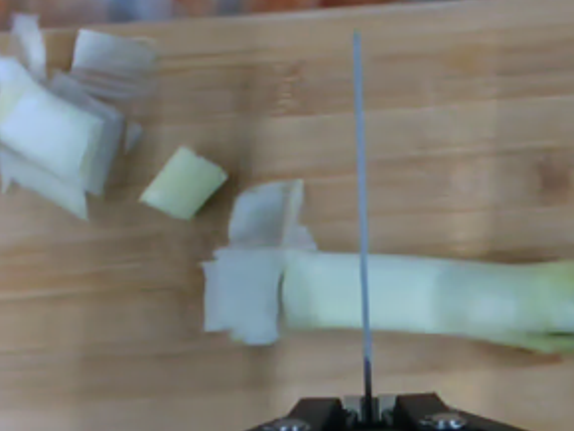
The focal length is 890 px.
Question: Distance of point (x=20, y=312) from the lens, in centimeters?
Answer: around 34.8 centimeters

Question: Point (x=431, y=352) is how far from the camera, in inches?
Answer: around 13.3 inches

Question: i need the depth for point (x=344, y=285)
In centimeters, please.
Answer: around 32.6 centimeters

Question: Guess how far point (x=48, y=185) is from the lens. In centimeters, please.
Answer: around 33.6 centimeters

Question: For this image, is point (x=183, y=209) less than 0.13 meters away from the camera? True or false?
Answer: false

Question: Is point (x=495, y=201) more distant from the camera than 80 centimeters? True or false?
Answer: false

